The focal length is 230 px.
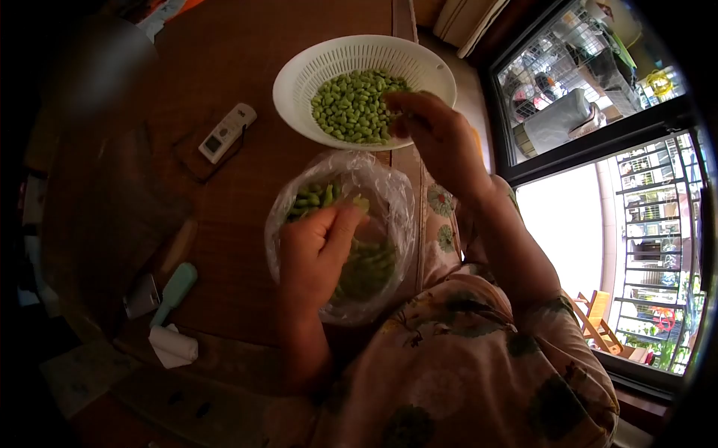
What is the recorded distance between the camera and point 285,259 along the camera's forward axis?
7.88 inches

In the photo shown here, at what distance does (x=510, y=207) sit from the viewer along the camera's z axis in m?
0.209

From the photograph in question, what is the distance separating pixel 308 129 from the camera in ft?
0.964

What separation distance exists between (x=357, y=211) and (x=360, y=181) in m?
0.157

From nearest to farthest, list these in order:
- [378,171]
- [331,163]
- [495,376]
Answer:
[495,376]
[331,163]
[378,171]

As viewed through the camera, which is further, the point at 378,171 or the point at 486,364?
the point at 378,171

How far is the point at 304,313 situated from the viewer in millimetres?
203

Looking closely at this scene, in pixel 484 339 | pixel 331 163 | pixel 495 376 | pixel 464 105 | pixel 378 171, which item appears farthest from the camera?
pixel 464 105

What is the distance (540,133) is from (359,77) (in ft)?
3.817

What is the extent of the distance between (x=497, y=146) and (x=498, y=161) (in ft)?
0.283

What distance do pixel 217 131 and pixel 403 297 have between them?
448mm

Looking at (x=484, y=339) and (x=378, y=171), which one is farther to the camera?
(x=378, y=171)

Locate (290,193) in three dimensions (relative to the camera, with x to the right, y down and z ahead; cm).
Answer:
(-9.2, -4.1, 29.7)

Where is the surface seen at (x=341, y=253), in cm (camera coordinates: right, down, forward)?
(-1.7, 2.7, 21.2)

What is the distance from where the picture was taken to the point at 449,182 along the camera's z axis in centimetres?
20.9

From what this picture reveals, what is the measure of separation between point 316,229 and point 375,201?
0.186m

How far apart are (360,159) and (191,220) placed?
0.314m

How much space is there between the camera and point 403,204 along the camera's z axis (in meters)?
0.359

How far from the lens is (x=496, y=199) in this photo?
0.202m

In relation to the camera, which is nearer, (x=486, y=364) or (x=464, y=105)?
(x=486, y=364)

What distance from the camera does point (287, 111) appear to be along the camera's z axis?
0.287 meters

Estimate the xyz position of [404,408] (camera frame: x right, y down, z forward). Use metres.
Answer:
(0.044, 0.184, 0.172)

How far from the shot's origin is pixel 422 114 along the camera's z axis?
0.201 metres
